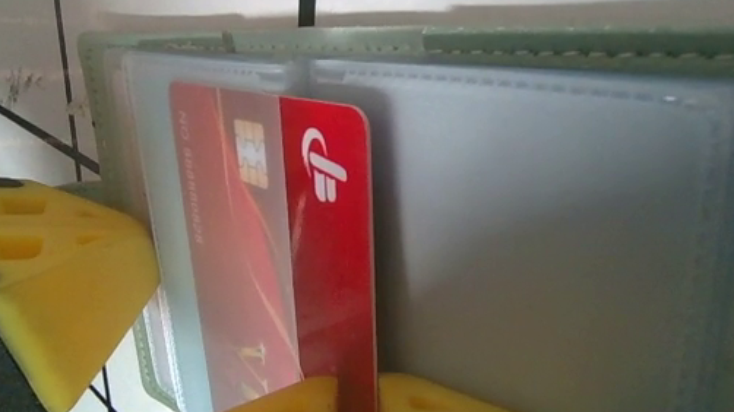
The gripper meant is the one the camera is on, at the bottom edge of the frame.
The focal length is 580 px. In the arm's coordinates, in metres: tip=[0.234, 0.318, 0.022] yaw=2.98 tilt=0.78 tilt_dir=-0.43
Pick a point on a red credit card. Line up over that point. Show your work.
Red credit card: pixel (318, 244)
Spot straight below the gripper: (358, 404)
Gap right in the image ≈ -0.007 m
Gap up in the image ≈ 0.025 m
Image right, in the arm's axes = (cos(yaw), sin(yaw)) = (cos(2.98), sin(2.98)) = (-0.987, 0.161)
Image up, in the arm's axes = (-sin(yaw), cos(yaw)) = (-0.161, -0.987)
Move = gap right × image right + gap up × image up = -0.007 × (-0.987, 0.161) + 0.025 × (-0.161, -0.987) = (0.003, -0.026) m
New position = tip + move = (0.234, 0.318) + (0.003, -0.026) = (0.237, 0.292) m
Distance to move = √(0.003² + (-0.026)²) = 0.026 m
Lined up before the move (within 0.02 m)? 0.026 ≥ 0.02, so no
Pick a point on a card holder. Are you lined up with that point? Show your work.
Card holder: pixel (537, 44)
Spot straight below the gripper: (358, 404)
Gap right in the image ≈ 0.022 m
Gap up in the image ≈ 0.055 m
Image right, in the arm's axes = (cos(yaw), sin(yaw)) = (cos(2.98), sin(2.98)) = (-0.987, 0.161)
Image up, in the arm's axes = (-sin(yaw), cos(yaw)) = (-0.161, -0.987)
Move = gap right × image right + gap up × image up = 0.022 × (-0.987, 0.161) + 0.055 × (-0.161, -0.987) = (-0.031, -0.051) m
New position = tip + move = (0.234, 0.318) + (-0.031, -0.051) = (0.203, 0.267) m
Distance to move = √((-0.031)² + (-0.051)²) = 0.060 m
Lined up (within 0.02 m)? 0.060 ≥ 0.02, so no
